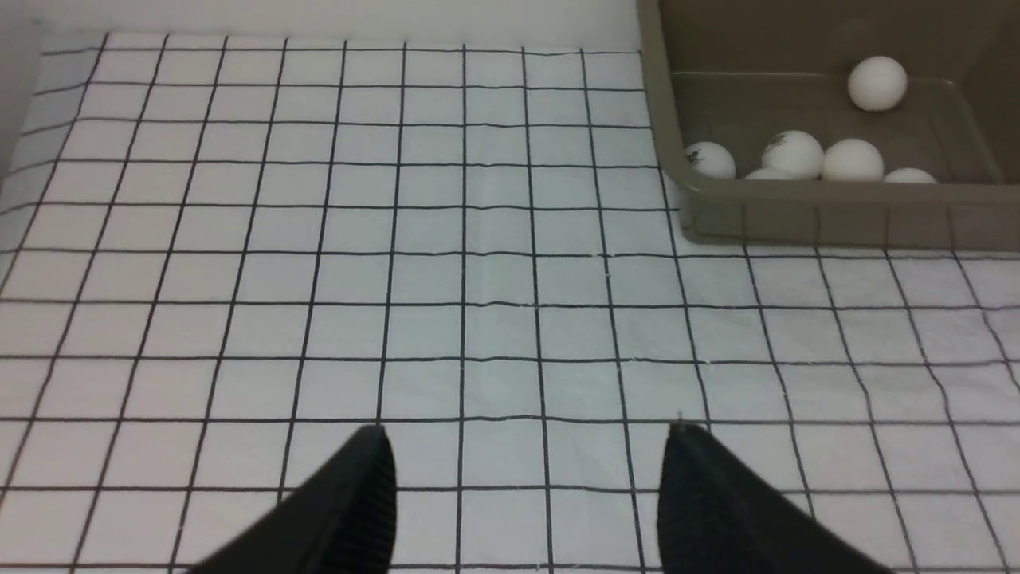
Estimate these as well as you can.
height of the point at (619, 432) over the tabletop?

0.0 inches

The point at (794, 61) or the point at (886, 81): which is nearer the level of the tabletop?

The point at (794, 61)

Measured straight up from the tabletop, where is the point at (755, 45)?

1.5 inches

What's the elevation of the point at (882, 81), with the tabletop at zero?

1.7 inches

